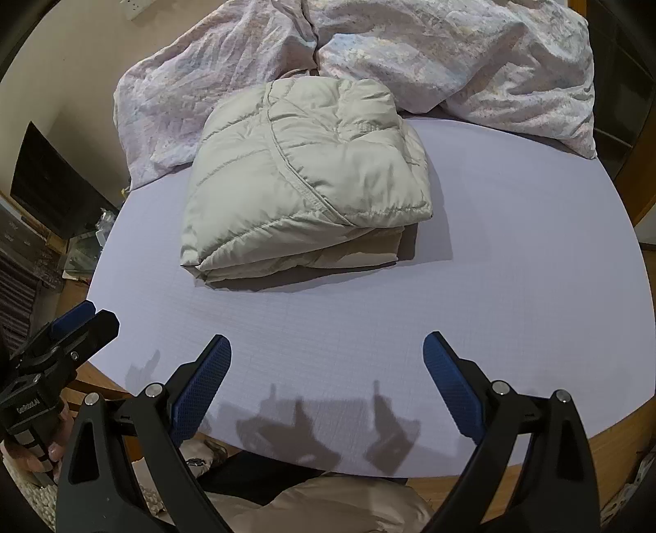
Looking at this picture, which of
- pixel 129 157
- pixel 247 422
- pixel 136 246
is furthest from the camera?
pixel 129 157

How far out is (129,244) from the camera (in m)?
0.416

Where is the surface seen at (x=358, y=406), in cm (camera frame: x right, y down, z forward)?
(3.2, 13.9, 22.3)

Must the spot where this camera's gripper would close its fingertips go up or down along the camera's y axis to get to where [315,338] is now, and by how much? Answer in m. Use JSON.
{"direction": "down", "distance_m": 0.040}

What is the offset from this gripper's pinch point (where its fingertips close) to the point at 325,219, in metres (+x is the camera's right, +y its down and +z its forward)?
(-0.002, -0.079, 0.095)

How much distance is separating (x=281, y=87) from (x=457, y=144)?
289 mm

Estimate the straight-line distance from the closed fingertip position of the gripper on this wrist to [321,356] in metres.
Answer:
0.137

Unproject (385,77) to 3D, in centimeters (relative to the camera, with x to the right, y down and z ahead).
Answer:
(9.8, -31.2, 32.3)

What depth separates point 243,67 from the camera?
34.1 cm

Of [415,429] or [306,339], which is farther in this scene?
[306,339]

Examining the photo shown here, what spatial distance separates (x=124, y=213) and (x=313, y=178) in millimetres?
576

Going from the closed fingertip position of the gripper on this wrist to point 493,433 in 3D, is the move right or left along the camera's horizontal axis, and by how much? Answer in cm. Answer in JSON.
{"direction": "right", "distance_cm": 4.6}

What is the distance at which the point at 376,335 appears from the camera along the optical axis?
25.1 centimetres

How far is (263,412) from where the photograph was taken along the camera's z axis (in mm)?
237

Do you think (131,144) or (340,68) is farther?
(131,144)

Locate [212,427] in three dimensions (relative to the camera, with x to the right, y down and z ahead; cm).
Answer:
(-13.6, 19.3, 23.6)

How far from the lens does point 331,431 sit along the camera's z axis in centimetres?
21.7

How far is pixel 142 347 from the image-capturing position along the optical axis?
301 millimetres

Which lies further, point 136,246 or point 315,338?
point 136,246

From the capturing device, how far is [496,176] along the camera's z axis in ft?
0.984

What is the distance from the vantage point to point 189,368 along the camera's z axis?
84 millimetres

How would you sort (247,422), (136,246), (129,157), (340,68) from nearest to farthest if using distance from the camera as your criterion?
(247,422)
(340,68)
(136,246)
(129,157)

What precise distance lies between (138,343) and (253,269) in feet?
0.811

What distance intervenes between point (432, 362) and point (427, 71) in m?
0.427

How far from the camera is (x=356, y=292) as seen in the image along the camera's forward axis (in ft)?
0.906

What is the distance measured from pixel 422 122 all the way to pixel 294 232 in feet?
1.102

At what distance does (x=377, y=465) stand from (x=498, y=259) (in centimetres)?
26.5
